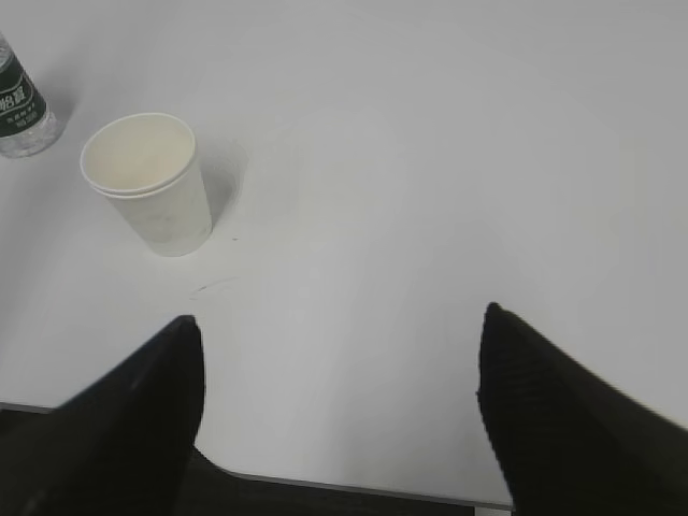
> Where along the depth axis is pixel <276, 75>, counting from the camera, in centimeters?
Roughly 53 cm from the viewpoint.
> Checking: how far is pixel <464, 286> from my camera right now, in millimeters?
Somewhere near 382 mm.
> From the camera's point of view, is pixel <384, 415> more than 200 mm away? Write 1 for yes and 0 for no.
1
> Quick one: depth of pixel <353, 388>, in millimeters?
Somewhere near 341 mm.
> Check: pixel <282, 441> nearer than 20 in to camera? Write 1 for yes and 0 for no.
1
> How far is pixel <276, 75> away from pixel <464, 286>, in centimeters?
Estimated: 29 cm.
